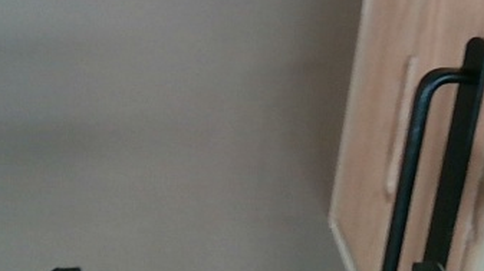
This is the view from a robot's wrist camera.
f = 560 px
In the pointing direction, the distance still to close between the jaws and the top drawer seen at <460, 19> is 20.7 cm.
Relative to where the gripper currently aims, the top drawer seen at <460, 19> lies 12.6 cm to the right and 5.2 cm up.
